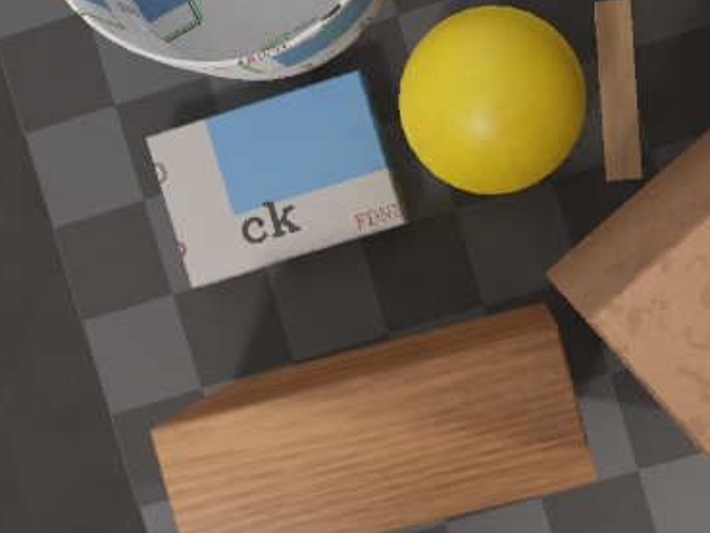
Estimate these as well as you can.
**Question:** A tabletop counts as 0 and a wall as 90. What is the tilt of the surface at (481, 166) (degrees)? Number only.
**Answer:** 49

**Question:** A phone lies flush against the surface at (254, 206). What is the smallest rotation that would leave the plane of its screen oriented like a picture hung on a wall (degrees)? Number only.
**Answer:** 90

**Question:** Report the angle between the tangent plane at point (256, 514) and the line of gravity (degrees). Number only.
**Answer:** 90

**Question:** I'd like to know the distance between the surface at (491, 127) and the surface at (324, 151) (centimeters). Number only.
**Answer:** 8

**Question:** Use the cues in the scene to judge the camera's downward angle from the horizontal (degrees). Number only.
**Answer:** 81

